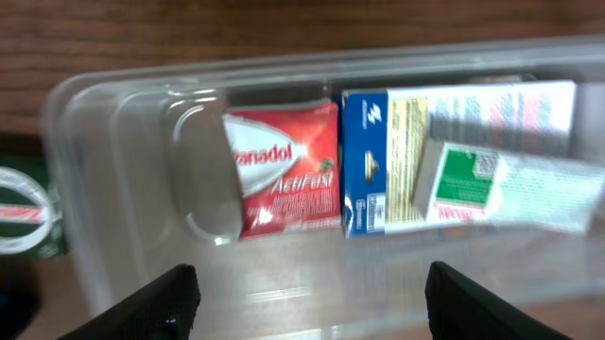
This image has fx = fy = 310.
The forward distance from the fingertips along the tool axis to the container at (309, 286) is 0.117 metres.
